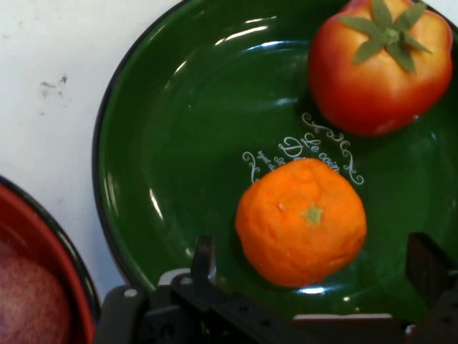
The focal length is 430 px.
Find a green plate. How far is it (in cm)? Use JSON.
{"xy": [179, 142], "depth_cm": 25.8}
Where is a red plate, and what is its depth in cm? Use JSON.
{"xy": [35, 237], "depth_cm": 21.7}
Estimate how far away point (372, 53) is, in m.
0.209
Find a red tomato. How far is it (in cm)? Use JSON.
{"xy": [378, 69], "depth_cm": 20.8}
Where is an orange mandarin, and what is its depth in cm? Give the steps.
Position in the image: (300, 218)
Edge pixels: (247, 258), (353, 188)
Apparent span = √((353 − 247)² + (258 − 188)²) = 127 px
Actual span ≈ 6.1 cm
Distance = focal length × actual span / apparent span = 430 × 6.1 / 127 = 20.7 cm
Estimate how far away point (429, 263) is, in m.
0.152
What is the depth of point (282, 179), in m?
0.202
